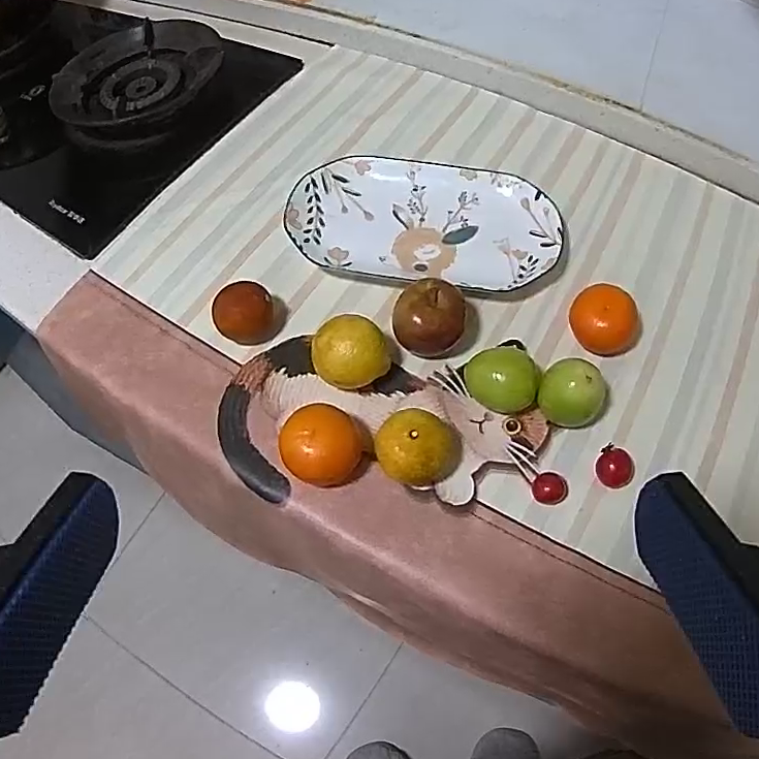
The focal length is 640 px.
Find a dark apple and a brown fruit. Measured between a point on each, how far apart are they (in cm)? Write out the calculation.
Dark apple: at (430, 315), depth ≈ 52.5 cm
Brown fruit: at (245, 310), depth ≈ 54.3 cm
Offset in the image plane ≈ 15.8 cm
Depth offset = 54.3 - 52.5 = 1.8 cm
Distance = √(offset in the image plane² + depth offset²) = √(15.8² + 1.8²) = 15.9 cm
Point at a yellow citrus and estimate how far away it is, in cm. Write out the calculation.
Pixel: (351, 352)
Edges: (323, 323), (375, 381)
Span in pixels = √((375 - 323)² + (381 - 323)²) = 78 px
True span ≈ 6.4 cm
Depth = focal length × true span / span in pixels = 640 × 6.4 / 78 = 52.5 cm
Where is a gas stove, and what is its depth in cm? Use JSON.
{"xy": [89, 105], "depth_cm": 76.8}
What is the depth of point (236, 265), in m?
0.63
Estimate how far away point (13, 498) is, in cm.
126.3
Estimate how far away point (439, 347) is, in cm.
53.4
